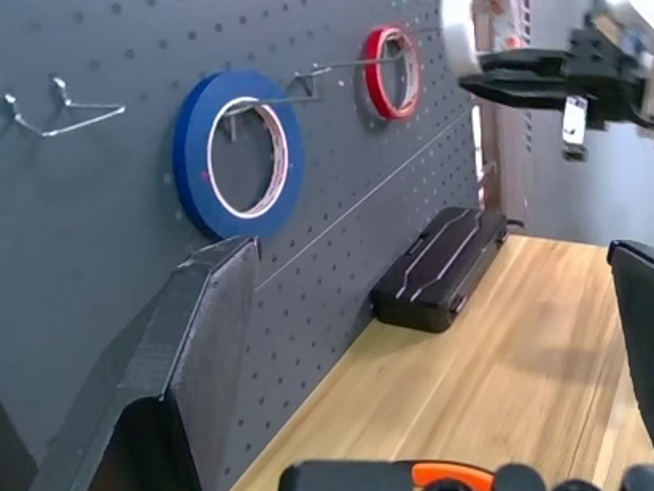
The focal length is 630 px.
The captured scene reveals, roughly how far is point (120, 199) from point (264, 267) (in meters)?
0.139

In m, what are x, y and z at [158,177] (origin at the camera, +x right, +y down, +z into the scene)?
(-0.099, -0.041, 0.379)

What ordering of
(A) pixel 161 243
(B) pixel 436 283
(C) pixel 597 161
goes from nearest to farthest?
(A) pixel 161 243, (B) pixel 436 283, (C) pixel 597 161

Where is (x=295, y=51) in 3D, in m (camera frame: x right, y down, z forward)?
(-0.024, -0.148, 0.474)

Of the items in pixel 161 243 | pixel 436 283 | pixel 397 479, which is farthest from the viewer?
pixel 436 283

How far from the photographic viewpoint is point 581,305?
1.914ft

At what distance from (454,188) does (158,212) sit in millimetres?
474

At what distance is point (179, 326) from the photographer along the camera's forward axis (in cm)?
9.2

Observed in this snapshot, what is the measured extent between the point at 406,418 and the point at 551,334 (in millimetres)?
162

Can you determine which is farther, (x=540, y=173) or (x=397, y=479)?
(x=540, y=173)

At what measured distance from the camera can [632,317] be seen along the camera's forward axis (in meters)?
0.109

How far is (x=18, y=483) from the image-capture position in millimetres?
215

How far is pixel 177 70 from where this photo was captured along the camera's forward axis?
15.04 inches

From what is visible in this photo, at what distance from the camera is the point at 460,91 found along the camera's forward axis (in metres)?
0.763

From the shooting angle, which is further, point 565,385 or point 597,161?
point 597,161

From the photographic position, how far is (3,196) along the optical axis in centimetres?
30.5

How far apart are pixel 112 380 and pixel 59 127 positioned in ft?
0.896

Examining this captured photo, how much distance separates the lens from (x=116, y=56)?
34.6 cm

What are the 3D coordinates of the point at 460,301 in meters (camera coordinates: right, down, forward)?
(0.129, 0.053, 0.600)

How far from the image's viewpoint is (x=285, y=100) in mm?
451

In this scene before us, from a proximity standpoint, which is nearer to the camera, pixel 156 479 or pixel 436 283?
pixel 156 479

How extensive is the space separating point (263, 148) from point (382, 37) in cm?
18.6
